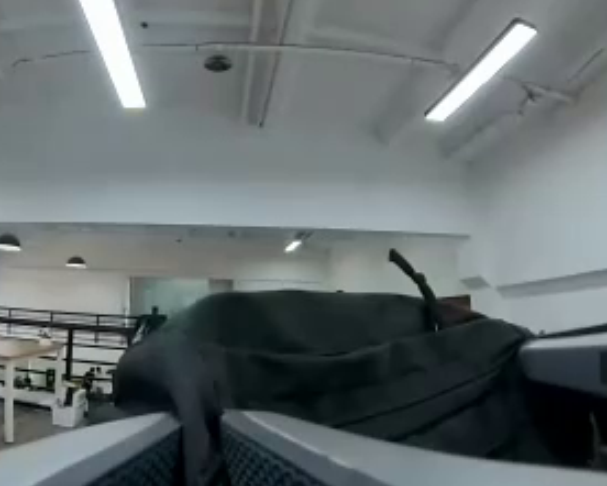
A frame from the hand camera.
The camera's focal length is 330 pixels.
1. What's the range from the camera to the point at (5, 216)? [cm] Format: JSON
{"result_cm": 286.0}
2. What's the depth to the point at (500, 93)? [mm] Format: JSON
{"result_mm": 3663}
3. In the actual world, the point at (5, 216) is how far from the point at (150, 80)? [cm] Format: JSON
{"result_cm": 238.5}
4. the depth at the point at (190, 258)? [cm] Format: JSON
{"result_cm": 499.7}
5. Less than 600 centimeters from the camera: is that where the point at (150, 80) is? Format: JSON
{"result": true}
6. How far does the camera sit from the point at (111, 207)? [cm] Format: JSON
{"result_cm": 327.5}
